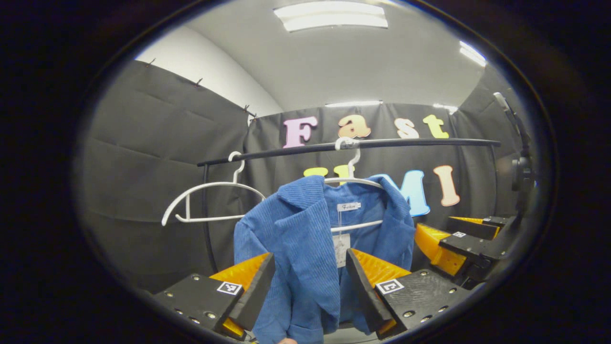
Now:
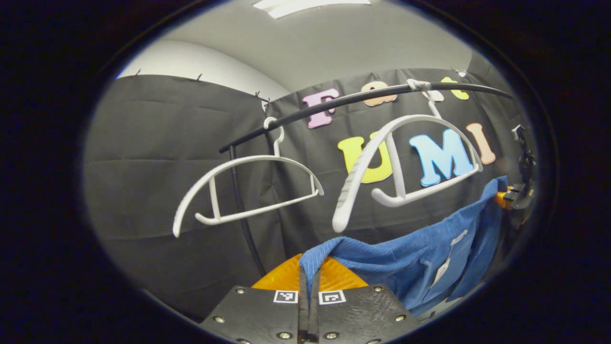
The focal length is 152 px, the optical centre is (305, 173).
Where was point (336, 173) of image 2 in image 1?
hidden
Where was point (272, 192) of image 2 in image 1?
[238, 203]
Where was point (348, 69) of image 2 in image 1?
[341, 95]
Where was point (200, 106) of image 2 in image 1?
[192, 111]
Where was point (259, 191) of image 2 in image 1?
[226, 200]
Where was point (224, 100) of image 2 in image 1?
[214, 109]
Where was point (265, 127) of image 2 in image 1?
[229, 159]
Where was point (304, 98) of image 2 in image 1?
[286, 121]
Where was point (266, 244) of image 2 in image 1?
[223, 247]
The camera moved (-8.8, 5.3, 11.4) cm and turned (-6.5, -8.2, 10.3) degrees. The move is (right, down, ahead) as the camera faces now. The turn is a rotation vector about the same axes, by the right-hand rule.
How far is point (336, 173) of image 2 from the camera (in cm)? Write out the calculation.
Same point in image 1: hidden, so can't triangulate
Estimated depth ≈ 87.8 cm
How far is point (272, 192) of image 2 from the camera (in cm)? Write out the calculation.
Same point in image 1: (238, 203)
Lens distortion: too large to triangulate
Estimated depth ≈ 103.4 cm
